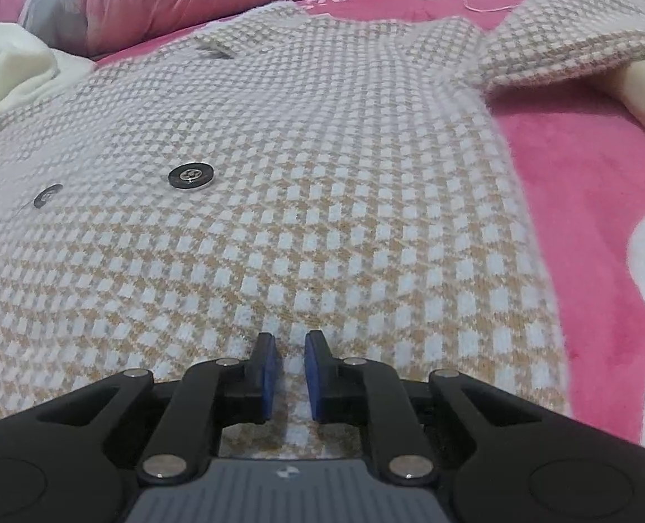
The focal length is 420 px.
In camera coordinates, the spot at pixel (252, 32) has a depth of 42 cm.
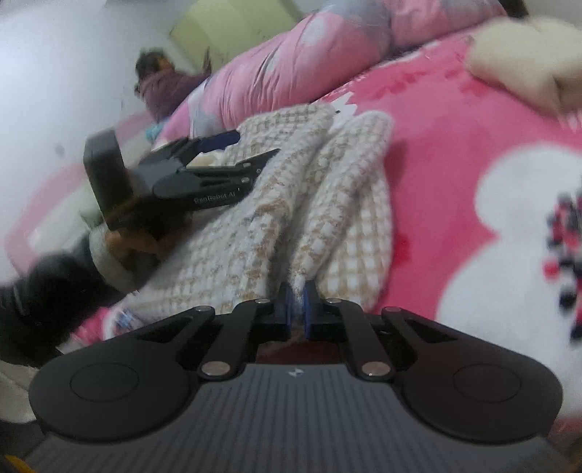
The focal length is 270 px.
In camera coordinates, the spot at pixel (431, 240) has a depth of 18 cm.
